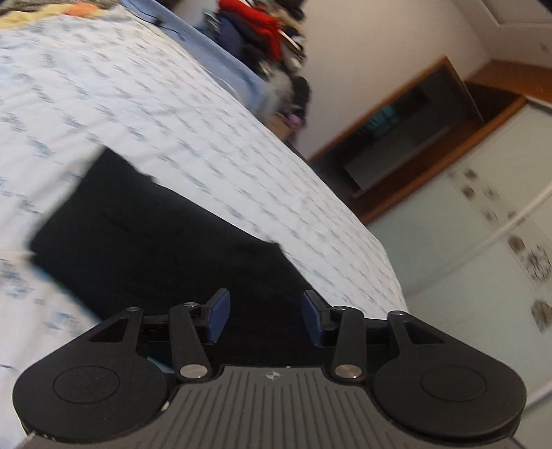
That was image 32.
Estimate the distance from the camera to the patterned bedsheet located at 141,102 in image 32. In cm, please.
38.5 centimeters
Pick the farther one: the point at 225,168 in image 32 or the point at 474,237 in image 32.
the point at 474,237 in image 32
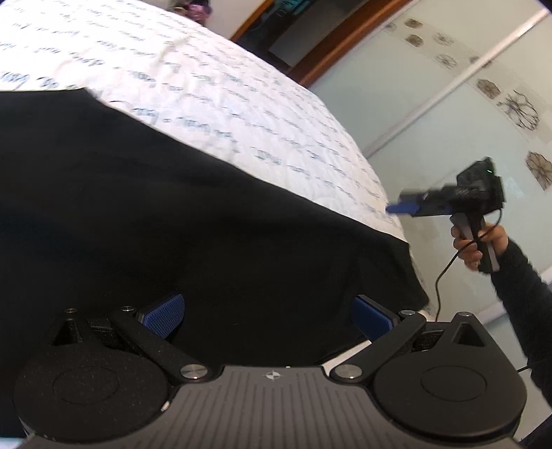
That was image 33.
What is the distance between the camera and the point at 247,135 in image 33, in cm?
31.8 centimeters
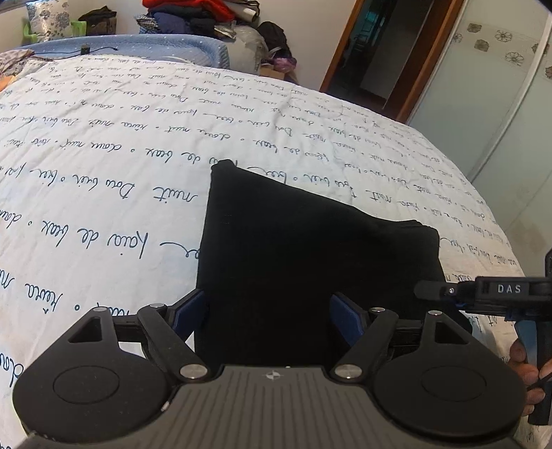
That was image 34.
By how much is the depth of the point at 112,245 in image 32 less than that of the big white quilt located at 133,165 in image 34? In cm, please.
4.2 centimeters
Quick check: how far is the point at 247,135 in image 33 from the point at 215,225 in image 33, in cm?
17.8 centimeters
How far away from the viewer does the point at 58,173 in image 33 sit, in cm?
10.9 centimeters
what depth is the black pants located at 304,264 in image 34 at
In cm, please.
21.5 centimeters
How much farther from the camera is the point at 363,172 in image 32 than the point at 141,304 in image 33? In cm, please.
367.9 centimeters
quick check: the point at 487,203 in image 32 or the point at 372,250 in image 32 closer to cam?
the point at 372,250 in image 32
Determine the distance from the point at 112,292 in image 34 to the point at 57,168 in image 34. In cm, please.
18.7 centimeters
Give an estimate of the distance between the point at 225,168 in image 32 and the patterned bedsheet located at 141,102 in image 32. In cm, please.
20.3 centimeters
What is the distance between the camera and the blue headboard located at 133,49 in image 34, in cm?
83.0 centimeters
